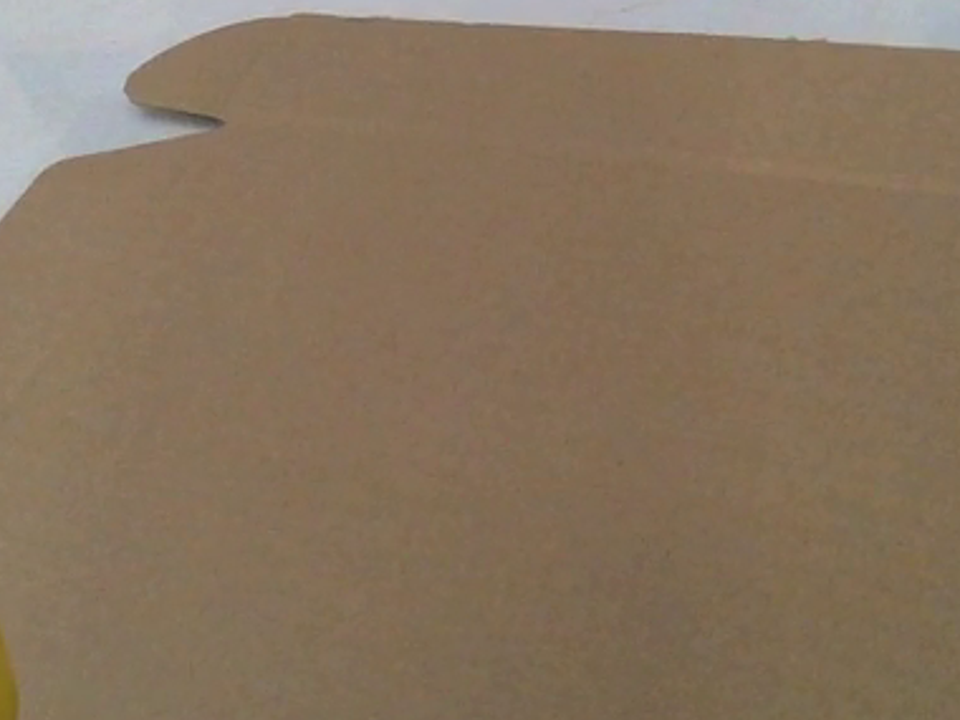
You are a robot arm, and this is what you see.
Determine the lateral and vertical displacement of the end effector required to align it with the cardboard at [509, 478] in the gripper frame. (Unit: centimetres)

Right by 0.2 centimetres and down by 4.5 centimetres.

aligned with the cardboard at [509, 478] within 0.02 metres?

No.

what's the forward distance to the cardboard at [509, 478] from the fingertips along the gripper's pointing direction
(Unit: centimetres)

Approx. 9.2 centimetres.

